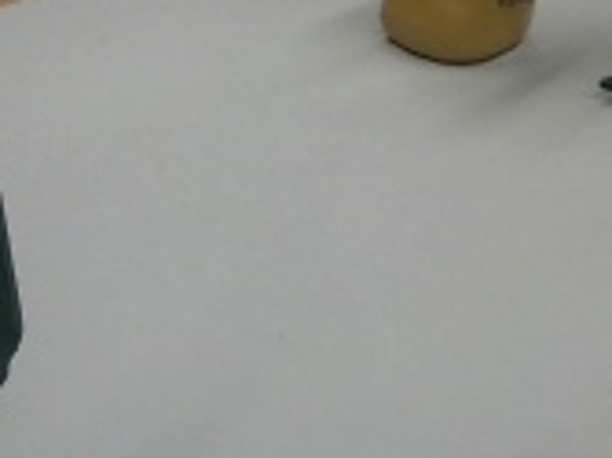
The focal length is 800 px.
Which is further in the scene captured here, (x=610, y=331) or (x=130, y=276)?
(x=130, y=276)

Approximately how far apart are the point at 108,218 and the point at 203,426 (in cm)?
10.5

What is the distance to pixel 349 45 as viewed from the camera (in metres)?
0.422

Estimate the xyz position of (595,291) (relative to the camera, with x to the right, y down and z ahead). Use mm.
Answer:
(96, 21, 259)

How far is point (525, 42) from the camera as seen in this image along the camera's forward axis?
0.429 meters

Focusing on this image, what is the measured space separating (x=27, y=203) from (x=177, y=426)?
0.408 ft

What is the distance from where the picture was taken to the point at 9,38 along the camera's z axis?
42.0 cm

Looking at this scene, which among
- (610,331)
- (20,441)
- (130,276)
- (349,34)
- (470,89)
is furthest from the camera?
(349,34)

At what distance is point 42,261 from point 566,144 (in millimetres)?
216

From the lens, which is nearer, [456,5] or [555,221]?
[555,221]

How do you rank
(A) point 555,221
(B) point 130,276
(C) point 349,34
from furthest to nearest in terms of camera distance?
(C) point 349,34 > (A) point 555,221 > (B) point 130,276

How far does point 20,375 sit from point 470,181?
17.9cm

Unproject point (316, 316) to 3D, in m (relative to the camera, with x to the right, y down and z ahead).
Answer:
(0.004, 0.027, 0.249)

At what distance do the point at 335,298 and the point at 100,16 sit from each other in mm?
270

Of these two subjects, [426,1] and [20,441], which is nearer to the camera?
[20,441]

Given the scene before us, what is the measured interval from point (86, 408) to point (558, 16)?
363 mm

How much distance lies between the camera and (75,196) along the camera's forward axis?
302mm

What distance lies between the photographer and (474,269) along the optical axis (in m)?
0.268

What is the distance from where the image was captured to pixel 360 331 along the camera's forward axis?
243 mm

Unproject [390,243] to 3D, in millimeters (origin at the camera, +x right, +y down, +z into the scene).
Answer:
(30, 5, 280)

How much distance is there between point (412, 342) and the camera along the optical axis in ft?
0.784

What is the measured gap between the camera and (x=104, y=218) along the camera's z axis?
29.1 cm

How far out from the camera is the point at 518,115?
359 millimetres
